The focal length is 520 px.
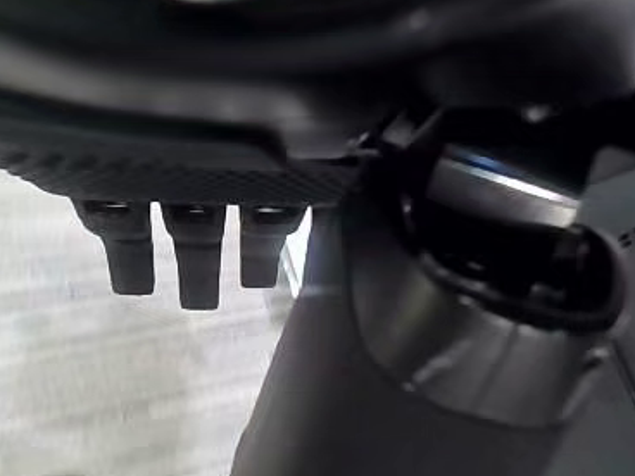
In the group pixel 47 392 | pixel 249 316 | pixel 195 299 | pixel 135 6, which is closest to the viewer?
pixel 135 6

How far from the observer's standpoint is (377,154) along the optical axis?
0.065 m

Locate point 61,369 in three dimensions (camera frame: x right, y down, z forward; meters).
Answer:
(-0.288, 0.147, 0.546)

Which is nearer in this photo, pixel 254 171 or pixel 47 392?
pixel 254 171

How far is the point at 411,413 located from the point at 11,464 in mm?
586

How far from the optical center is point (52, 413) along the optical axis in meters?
0.525

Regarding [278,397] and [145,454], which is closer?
[278,397]

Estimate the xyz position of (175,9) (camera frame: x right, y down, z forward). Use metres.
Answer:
(-0.013, -0.020, 0.049)

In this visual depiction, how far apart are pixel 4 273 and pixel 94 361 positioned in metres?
0.148

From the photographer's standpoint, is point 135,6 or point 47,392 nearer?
point 135,6

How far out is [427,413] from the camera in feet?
0.201

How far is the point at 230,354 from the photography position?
61.1 cm

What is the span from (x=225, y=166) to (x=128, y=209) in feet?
0.177

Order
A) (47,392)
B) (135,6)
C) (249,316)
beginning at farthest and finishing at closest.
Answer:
(249,316) > (47,392) > (135,6)

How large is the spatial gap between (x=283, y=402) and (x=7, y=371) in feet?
1.908

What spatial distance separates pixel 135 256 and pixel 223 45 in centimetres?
10.7

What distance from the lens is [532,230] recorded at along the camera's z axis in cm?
6.7

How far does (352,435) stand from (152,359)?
22.24 inches

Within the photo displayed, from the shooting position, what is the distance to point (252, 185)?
73mm

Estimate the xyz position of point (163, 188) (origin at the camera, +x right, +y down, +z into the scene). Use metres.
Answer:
(-0.023, -0.007, 0.078)

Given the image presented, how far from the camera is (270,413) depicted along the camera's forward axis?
2.89 inches

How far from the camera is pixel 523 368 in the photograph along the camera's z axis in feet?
0.193

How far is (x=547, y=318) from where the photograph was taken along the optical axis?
0.058 metres
